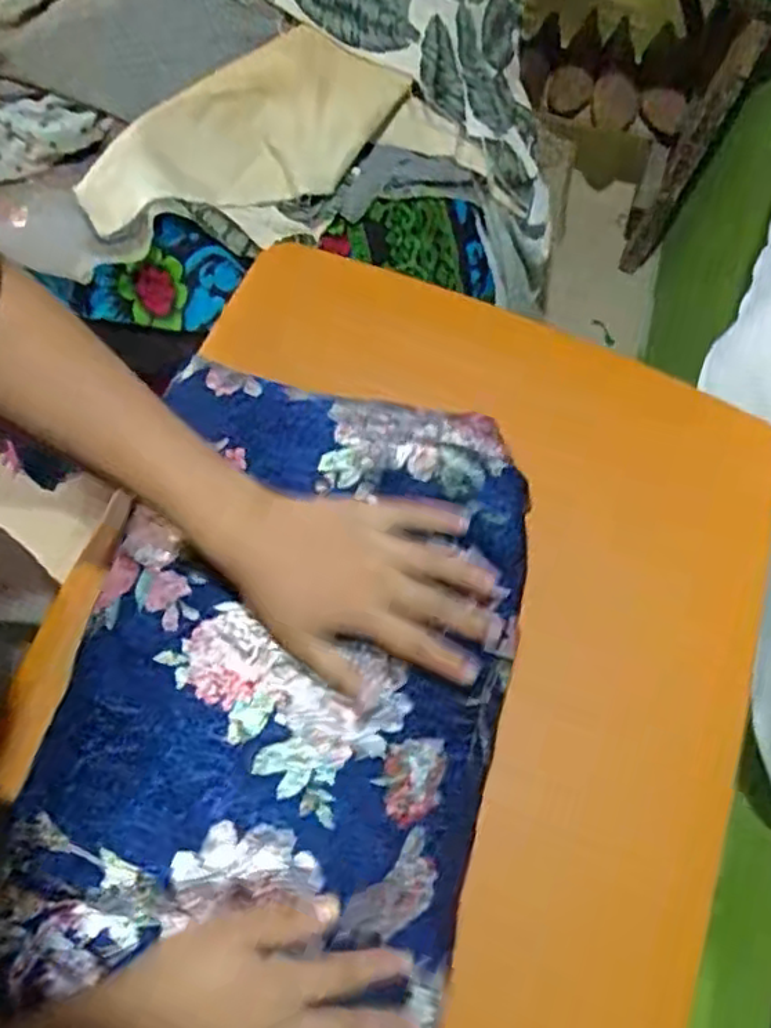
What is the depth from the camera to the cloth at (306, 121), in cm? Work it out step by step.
Edges: (82, 211), (420, 100)
Real span parallel to the image plane ≈ 35.4 cm
Span in the image = sqrt((420 - 82)^2 + (211 - 100)^2) = 356 px
Focal length ≈ 790 px
Depth = focal length * real span / span in the image = 790 * 35.4 / 356 = 78.6 cm
